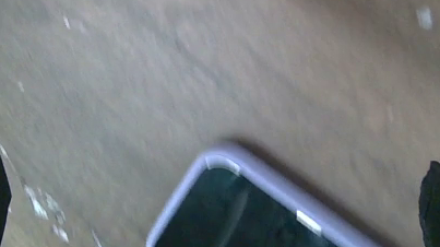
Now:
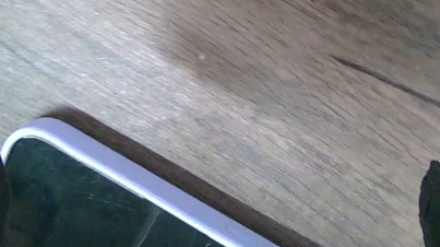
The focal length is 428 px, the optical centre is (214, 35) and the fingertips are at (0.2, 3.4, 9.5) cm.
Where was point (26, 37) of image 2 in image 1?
[227, 70]
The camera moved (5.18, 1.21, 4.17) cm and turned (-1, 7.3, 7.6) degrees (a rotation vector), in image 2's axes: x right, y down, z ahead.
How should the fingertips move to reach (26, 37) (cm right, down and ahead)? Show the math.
Same point in image 1: (227, 70)
Lens distortion: small
With the camera's turn undone = (227, 70) rotated by (1, -7.3, -7.6) degrees = (177, 64)
Parallax in x = 177 − 26 = 151 px
Pixels from centre = 177 − 214 = -37 px
Depth = (focal length × move right − pixels from centre × move ahead) / parallax = (428 × 5.18 − (-37) × 4.17) / 151 = (2217.04 − (-154.29)) / 151 = 2371.33 / 151 = 15.7 cm
Right of the camera = (x − centre x) × depth / focal length = (26 − 214) × 15.7 / 428 = -6.9 cm
Down from the camera = (y − centre y) × depth / focal length = (37 − 35) × 15.7 / 428 = 0.1 cm
Offset = (right, down, depth) − fingertips = (-6.9, 0.1, 15.7) − (0.2, 3.4, 9.5) = (-7.1, -3.3, 6.2) cm
Is that point where the fingertips would close? no
